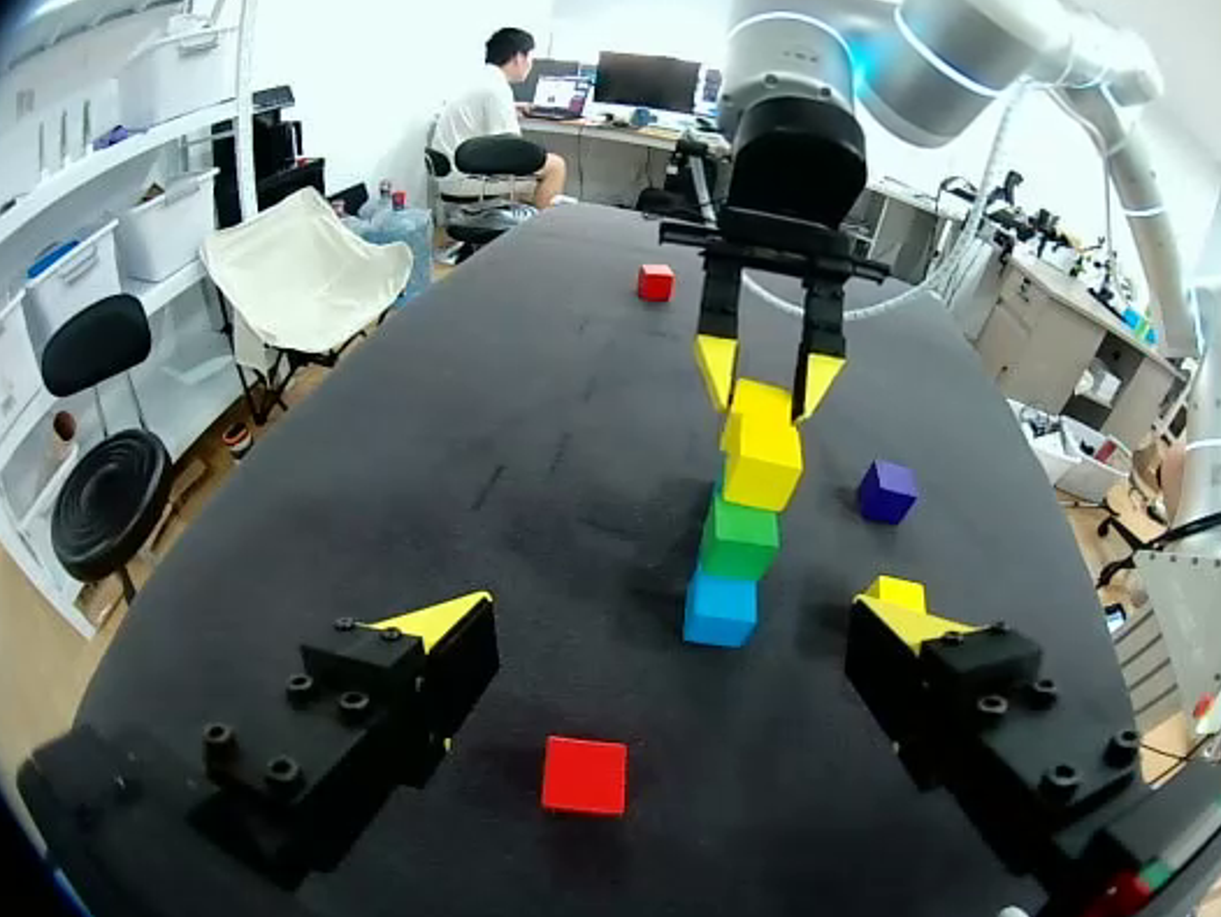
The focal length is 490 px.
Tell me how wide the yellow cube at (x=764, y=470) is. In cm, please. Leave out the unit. 3.4
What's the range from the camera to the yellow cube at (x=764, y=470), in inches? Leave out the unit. 8.6
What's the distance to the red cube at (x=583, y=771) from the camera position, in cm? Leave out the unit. 14.9
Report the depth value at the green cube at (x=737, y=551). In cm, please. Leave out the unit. 21.8
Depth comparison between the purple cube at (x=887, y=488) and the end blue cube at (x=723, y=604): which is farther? purple cube
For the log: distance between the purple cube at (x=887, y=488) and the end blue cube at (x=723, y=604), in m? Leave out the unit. 0.154
